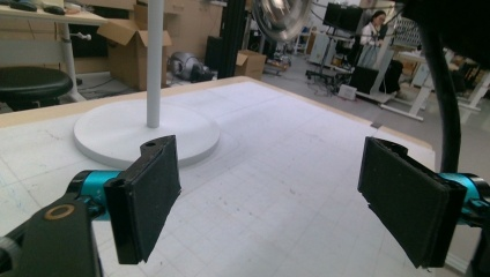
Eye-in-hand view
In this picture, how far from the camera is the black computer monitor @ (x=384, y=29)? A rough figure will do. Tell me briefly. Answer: I'd estimate 334 cm.
